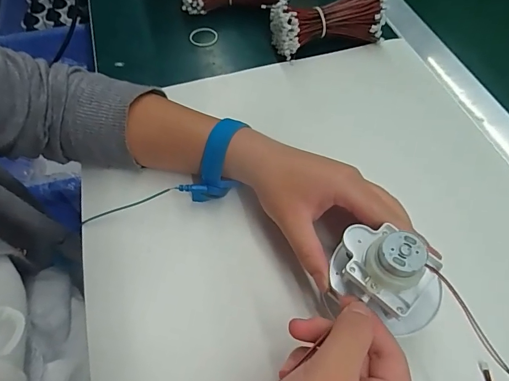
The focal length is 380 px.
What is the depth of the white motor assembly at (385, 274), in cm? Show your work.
Edges: (395, 227), (395, 337)
Actual size: about 6.8 cm
Apparent size = 337 - 227 = 110 px
Depth = focal length * actual size / apparent size = 380 * 6.8 / 110 = 23.5 cm
